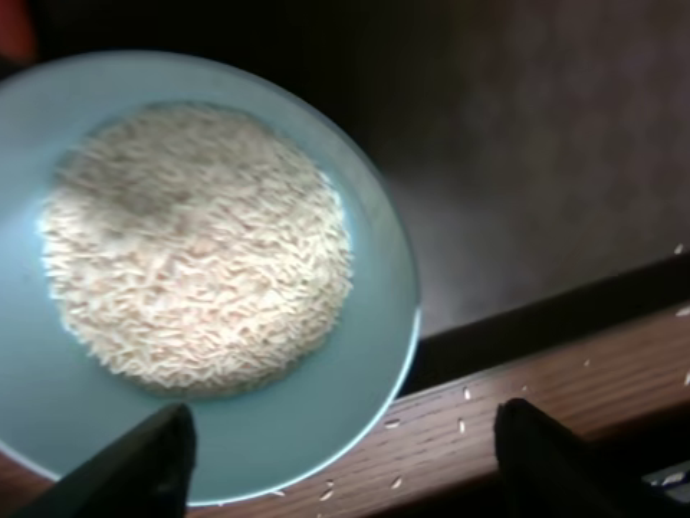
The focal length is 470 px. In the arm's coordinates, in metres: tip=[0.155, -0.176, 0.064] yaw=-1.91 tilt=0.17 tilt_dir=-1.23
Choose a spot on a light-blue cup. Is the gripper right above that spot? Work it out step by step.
Light-blue cup: at (12, 371)
Where the gripper would land: (317, 293)
Gap right in the image ~ -0.084 m
Gap up in the image ~ -0.007 m
Image right, in the arm's axes = (cos(yaw), sin(yaw)) = (cos(-1.91), sin(-1.91)) = (-0.333, -0.943)
Image up, in the arm's axes = (-sin(yaw), cos(yaw)) = (0.943, -0.333)
Move = gap right * image right + gap up * image up = -0.084 * (-0.333, -0.943) + (-0.007) * (0.943, -0.333) = (0.021, 0.082) m
New position = tip + move = (0.155, -0.176) + (0.021, 0.082) = (0.176, -0.094) m
Distance to move = sqrt(0.021**2 + 0.082**2) = 0.085 m
Lined up (within 0.02 m)? 0.085 >= 0.02, so no
